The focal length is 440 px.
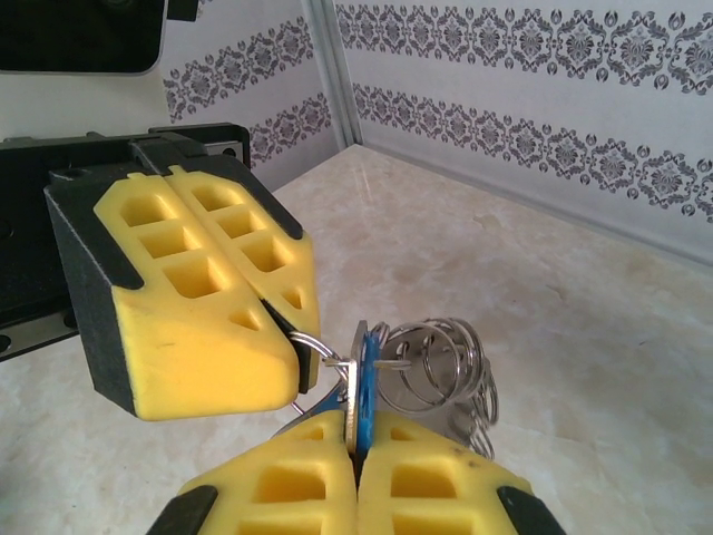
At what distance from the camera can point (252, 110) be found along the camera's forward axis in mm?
766

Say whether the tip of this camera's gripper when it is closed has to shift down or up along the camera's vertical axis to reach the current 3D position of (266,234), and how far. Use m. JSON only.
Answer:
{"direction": "up", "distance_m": 0.045}

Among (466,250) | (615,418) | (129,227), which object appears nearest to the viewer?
(129,227)

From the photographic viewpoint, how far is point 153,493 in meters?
0.418

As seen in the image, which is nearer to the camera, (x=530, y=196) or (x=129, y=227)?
(x=129, y=227)

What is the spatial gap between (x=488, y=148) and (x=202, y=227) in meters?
0.628

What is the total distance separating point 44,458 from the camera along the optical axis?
47.5 cm

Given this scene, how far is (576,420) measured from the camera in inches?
15.15

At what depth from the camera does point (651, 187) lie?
1.648ft

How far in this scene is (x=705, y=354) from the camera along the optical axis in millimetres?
403

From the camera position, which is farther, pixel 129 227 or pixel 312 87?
pixel 312 87

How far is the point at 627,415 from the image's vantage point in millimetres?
379

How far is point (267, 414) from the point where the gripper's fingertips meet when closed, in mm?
393

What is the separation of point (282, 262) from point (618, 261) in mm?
512

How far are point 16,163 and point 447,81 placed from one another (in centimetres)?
64.0

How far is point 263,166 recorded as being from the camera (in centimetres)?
82.3

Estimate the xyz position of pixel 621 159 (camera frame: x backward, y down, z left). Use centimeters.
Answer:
(-51.2, -13.2, -31.2)

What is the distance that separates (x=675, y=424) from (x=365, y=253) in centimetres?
39.0

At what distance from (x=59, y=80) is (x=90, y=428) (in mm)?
488

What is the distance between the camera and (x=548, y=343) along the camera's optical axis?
0.448 metres

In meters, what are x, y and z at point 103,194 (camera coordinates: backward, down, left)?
(-0.101, -0.018, 0.059)

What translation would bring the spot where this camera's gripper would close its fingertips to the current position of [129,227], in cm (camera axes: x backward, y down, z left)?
(-0.3, -4.5, 5.1)

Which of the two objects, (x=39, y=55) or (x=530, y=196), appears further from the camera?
(x=530, y=196)

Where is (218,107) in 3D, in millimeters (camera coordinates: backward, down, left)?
(-727, -274, 230)

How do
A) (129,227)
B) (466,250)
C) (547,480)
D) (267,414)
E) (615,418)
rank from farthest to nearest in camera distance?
(466,250), (267,414), (615,418), (547,480), (129,227)

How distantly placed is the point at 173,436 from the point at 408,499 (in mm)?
471

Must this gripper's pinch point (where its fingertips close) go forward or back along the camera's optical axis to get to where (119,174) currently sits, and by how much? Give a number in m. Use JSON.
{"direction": "forward", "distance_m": 0.019}
